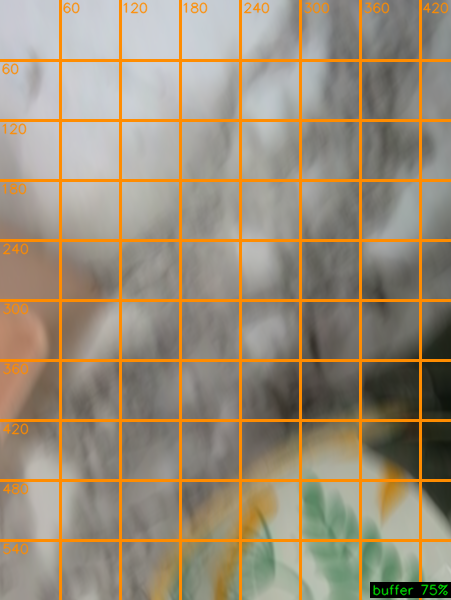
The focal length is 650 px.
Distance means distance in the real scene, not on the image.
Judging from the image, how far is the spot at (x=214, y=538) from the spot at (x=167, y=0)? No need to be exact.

About 13cm.

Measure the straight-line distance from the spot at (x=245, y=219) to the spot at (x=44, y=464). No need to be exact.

About 10cm.

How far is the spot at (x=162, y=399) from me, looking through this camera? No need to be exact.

About 19cm.

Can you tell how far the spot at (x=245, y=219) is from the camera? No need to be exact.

About 18cm.

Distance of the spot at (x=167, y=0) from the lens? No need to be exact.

About 17cm.

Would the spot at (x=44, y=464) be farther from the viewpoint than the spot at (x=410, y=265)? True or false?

True.

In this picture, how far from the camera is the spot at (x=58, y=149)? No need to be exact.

About 18cm.

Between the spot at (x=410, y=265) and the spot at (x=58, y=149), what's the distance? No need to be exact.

About 10cm.

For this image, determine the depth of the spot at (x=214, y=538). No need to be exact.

About 16cm.

